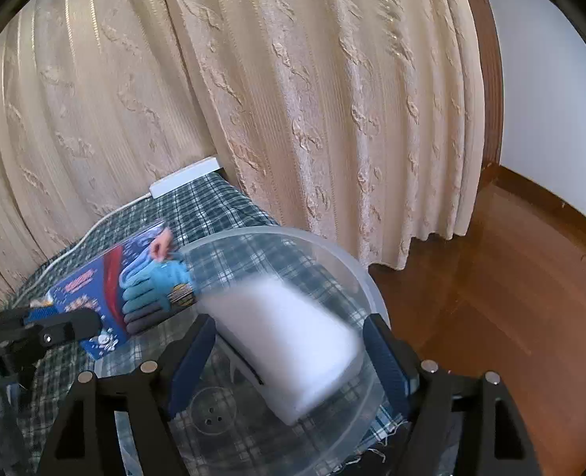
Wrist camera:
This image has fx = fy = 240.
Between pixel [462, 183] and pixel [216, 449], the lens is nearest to pixel [216, 449].
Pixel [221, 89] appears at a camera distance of four hundred forty-three millimetres.
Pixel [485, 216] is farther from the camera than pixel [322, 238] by one thousand eighty-four millimetres.
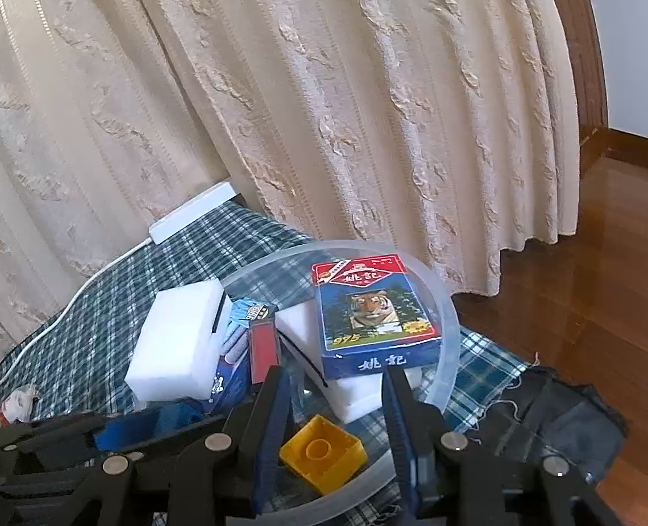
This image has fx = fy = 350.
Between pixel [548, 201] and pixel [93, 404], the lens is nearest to pixel [93, 404].
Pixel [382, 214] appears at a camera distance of seven hundred ninety-nine millimetres.
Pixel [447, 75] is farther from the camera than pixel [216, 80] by one hundred sixty-nine millimetres.
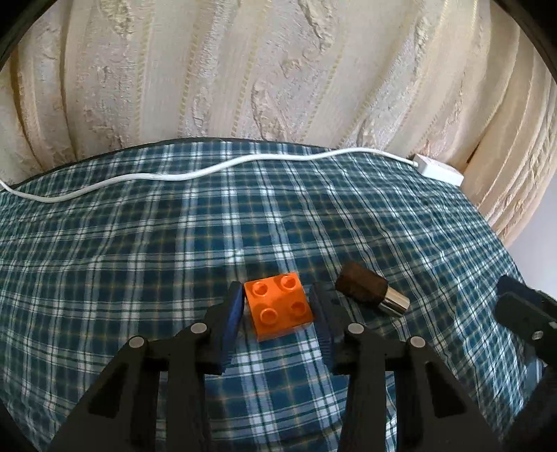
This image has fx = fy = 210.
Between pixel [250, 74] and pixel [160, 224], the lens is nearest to pixel [160, 224].
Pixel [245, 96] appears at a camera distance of two hundred twenty-eight millimetres.
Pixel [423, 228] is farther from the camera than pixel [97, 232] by seventy-six millimetres.
